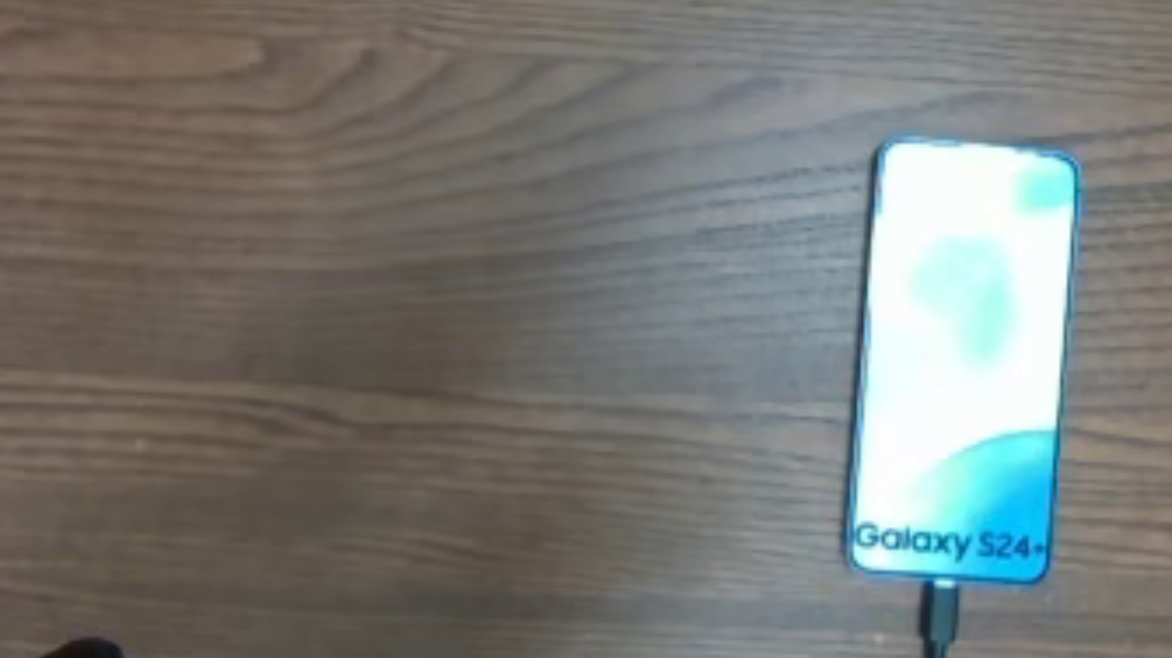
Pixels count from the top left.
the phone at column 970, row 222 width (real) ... 75 mm
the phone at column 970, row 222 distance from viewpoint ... 413 mm
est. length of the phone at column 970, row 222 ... 158 mm
